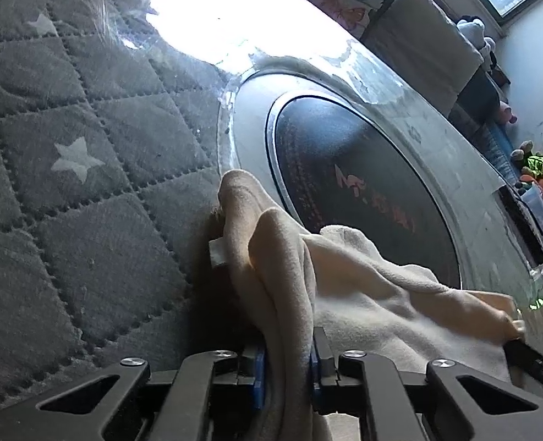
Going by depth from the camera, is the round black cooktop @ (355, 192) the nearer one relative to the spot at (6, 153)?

no

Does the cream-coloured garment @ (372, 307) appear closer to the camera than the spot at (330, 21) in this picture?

yes

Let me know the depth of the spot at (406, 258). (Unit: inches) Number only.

12.3

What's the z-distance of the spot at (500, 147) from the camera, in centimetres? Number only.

197.6

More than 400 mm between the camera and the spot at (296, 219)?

no

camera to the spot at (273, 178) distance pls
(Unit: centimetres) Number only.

25.9

